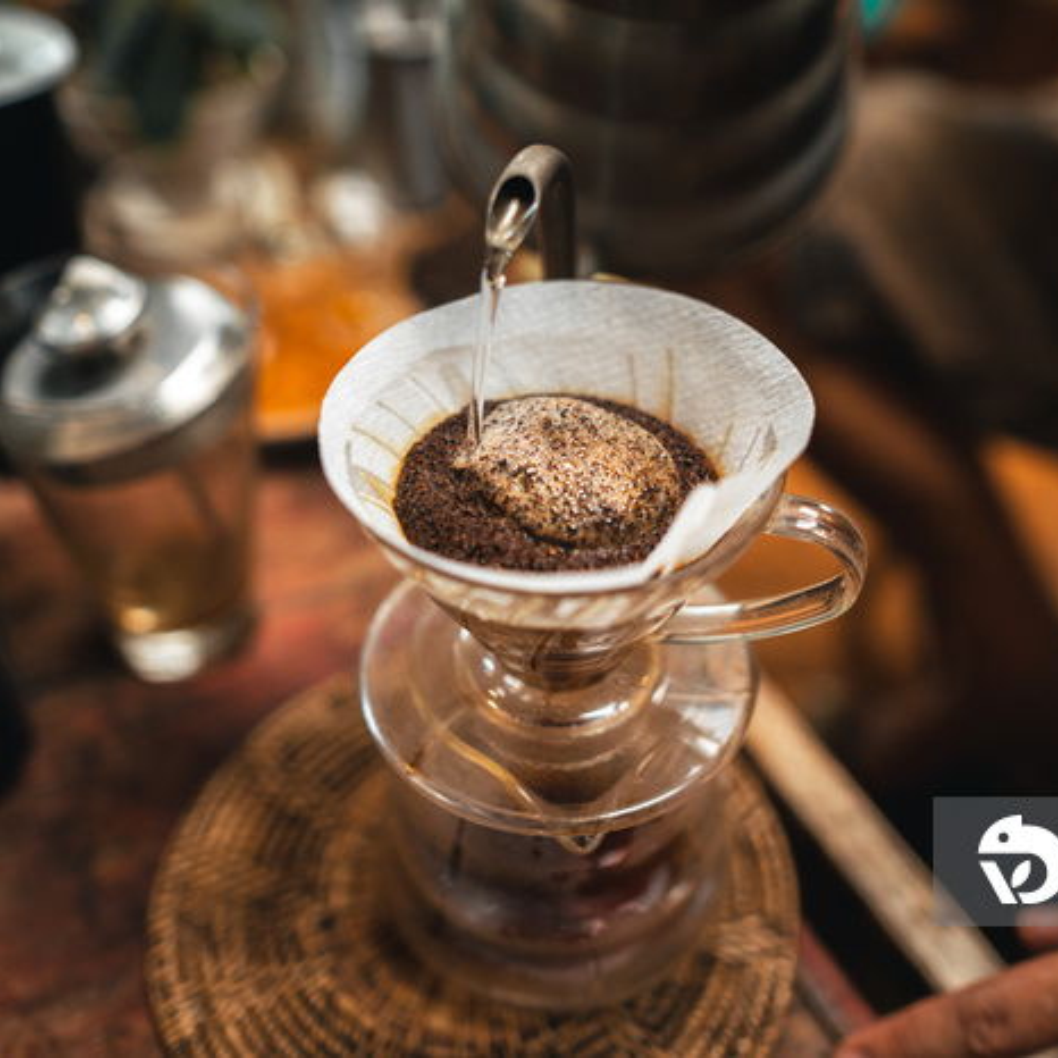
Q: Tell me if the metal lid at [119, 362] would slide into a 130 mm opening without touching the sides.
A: yes
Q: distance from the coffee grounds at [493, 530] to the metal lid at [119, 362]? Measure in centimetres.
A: 17
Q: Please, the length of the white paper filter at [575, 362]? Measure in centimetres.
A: 12
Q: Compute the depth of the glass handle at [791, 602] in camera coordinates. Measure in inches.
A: 12
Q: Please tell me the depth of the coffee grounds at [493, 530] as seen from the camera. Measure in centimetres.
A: 27
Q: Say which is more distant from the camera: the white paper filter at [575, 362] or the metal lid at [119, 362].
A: metal lid
